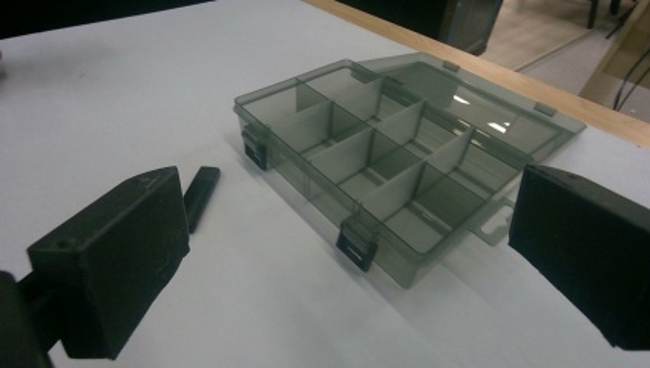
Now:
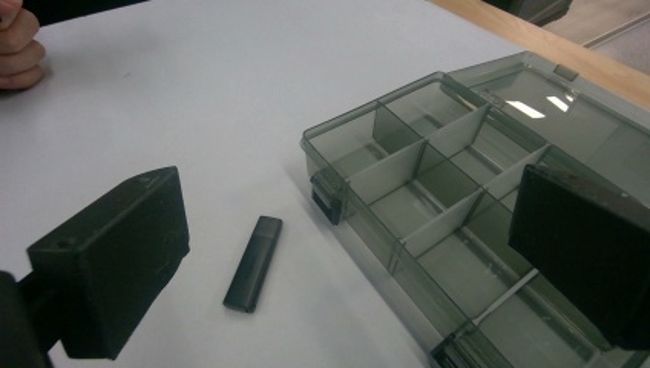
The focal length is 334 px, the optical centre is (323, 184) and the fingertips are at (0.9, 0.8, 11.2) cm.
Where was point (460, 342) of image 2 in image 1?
[350, 221]
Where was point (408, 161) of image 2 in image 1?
[321, 120]
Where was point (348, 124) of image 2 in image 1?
[274, 97]
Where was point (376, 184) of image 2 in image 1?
[296, 137]
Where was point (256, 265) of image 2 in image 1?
[196, 199]
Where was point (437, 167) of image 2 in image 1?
[350, 130]
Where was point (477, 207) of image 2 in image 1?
[373, 146]
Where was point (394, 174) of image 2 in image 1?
[310, 129]
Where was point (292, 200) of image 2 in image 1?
[229, 158]
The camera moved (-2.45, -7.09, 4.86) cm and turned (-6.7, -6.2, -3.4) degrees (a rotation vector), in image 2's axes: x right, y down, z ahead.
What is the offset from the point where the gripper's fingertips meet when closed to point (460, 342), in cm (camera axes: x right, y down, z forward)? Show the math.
Match in image 1: (350, 221)
Lens distortion: small
Corrected for the turn = (350, 221) rotated by (6.7, 6.2, 3.4) degrees = (385, 185)
Shift in y = 185 - 342 = -157 px
Pixels from centre = 185 - 184 = 1 px
Depth = (focal length * move down - pixels from centre * move ahead) / shift = (334 * (-7.09) - 1 * 4.86) / (-157) = (-2368.06 - 4.86) / (-157) = -2372.92 / (-157) = 15.1 cm
Right of the camera = (x - centre x) * depth / focal length = (460 - 323) * 15.1 / 334 = 6.2 cm
Down from the camera = (y - centre y) * depth / focal length = (342 - 184) * 15.1 / 334 = 7.1 cm
From the fingertips = (right, down, depth) - fingertips = (6.2, 7.1, 15.1) - (0.9, 0.8, 11.2) = (5.3, 6.3, 3.9) cm
Between the fingers? no
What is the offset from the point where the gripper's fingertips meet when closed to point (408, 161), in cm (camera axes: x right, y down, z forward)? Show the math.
Match in image 1: (321, 120)
Lens distortion: small
Corrected for the turn = (321, 120) rotated by (6.7, 6.2, 3.4) degrees = (363, 79)
Shift in y = 79 - 161 = -82 px
Pixels from centre = 79 - 184 = -105 px
Depth = (focal length * move down - pixels from centre * move ahead) / shift = (334 * (-7.09) - (-105) * 4.86) / (-82) = (-2368.06 - (-510.3)) / (-82) = -1857.76 / (-82) = 22.7 cm
Right of the camera = (x - centre x) * depth / focal length = (408 - 323) * 22.7 / 334 = 5.8 cm
Down from the camera = (y - centre y) * depth / focal length = (161 - 184) * 22.7 / 334 = -1.6 cm
From the fingertips = (right, down, depth) - fingertips = (5.8, -1.6, 22.7) - (0.9, 0.8, 11.2) = (4.9, -2.4, 11.5) cm
Between the fingers? no
